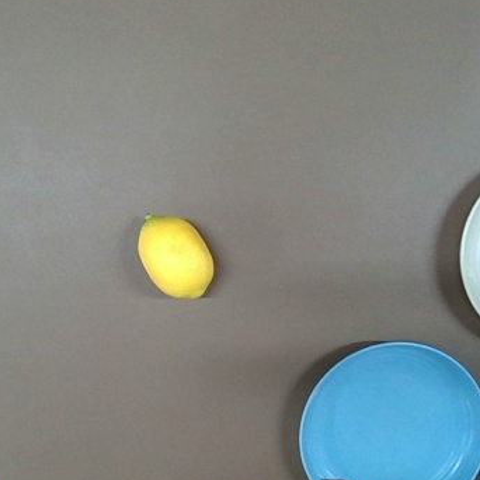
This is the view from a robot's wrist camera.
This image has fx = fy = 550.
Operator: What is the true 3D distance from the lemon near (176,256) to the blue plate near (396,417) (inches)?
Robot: 12 inches
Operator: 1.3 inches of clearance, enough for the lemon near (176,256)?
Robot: nope
